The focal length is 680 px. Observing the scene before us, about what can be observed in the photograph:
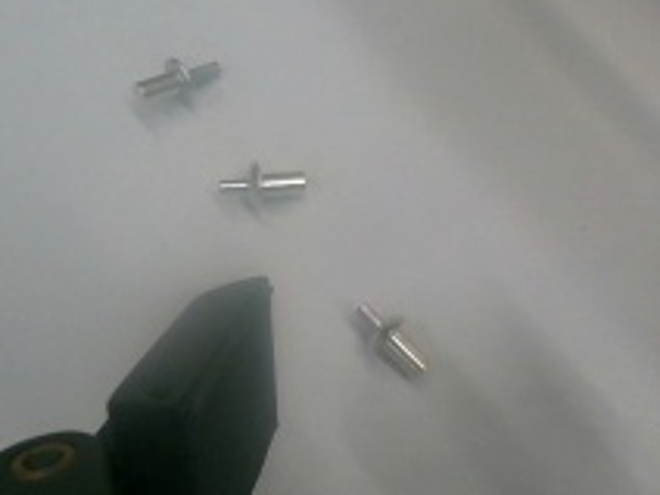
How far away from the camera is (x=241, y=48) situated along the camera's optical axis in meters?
0.156

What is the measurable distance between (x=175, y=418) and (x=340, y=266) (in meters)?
0.071

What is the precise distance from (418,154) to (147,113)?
5.8 centimetres

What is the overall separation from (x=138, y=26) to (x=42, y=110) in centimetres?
2.8

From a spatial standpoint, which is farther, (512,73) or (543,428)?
(512,73)

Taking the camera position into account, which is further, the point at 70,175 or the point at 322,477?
the point at 70,175

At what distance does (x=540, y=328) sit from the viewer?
129mm

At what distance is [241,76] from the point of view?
6.02 inches

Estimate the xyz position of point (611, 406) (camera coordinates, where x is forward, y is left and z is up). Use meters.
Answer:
(0.123, -0.054, -0.031)

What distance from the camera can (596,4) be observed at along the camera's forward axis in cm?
15.6

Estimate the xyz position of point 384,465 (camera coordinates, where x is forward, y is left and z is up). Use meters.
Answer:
(0.122, -0.010, -0.040)

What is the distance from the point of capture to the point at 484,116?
0.481 ft

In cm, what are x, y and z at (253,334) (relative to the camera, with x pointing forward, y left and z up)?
(9.3, 1.0, -1.2)

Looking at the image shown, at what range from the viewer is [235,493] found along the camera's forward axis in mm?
81

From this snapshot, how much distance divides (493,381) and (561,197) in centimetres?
4.2

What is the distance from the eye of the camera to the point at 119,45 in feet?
0.514

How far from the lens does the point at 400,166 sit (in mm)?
144

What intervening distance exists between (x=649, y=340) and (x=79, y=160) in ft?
0.397

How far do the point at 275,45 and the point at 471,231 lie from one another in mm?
61

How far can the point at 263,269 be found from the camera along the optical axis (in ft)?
0.448
